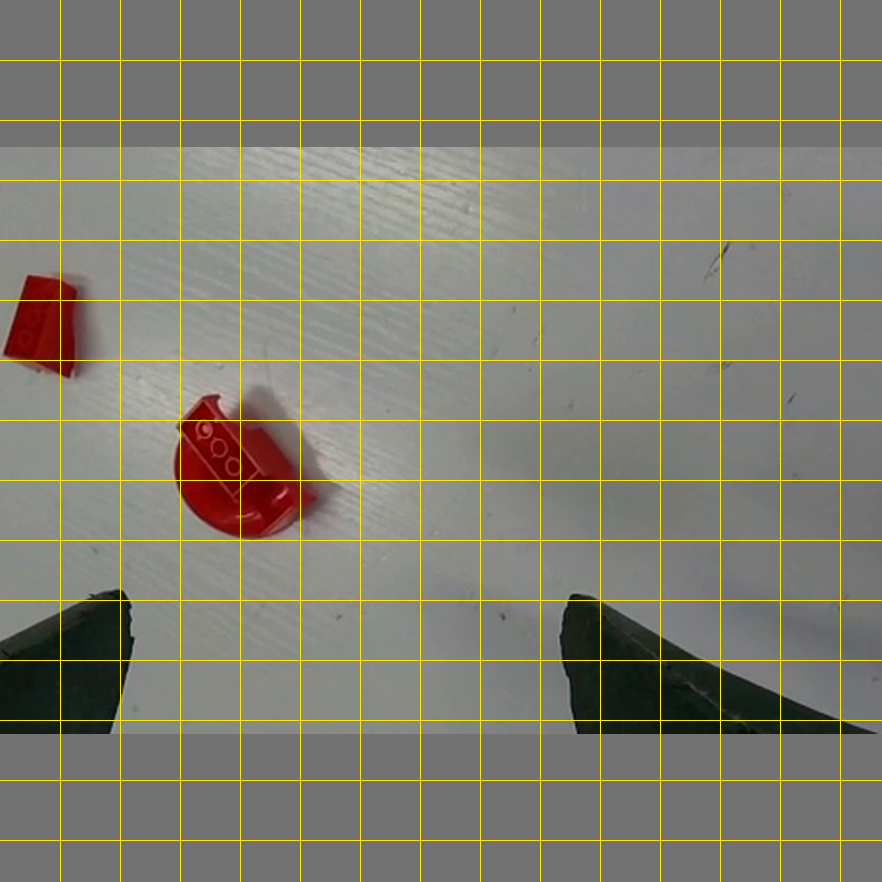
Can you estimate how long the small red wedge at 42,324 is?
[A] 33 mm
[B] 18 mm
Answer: A
